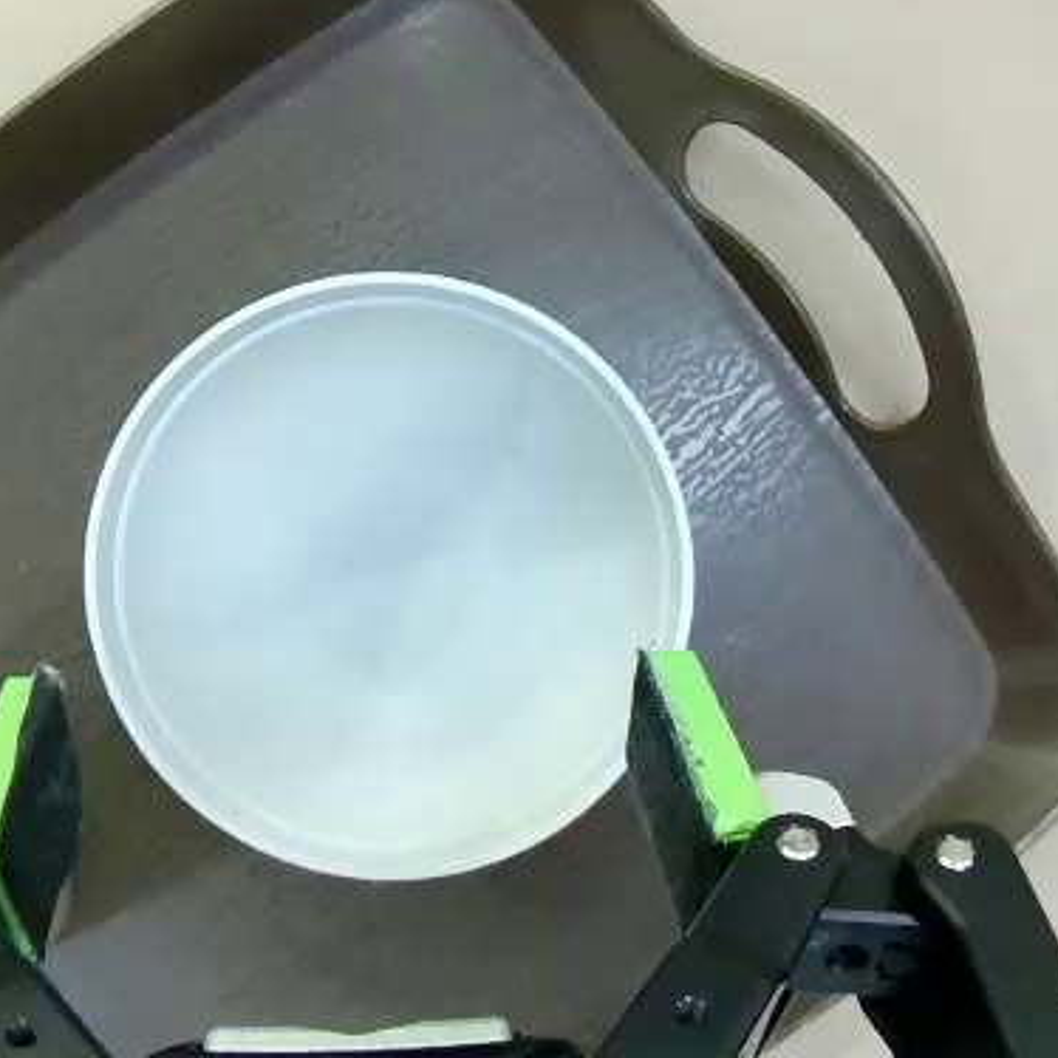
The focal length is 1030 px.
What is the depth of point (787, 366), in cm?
23.9
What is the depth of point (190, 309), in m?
0.250
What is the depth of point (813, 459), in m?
0.236
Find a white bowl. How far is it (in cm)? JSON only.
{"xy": [391, 561], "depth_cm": 22.1}
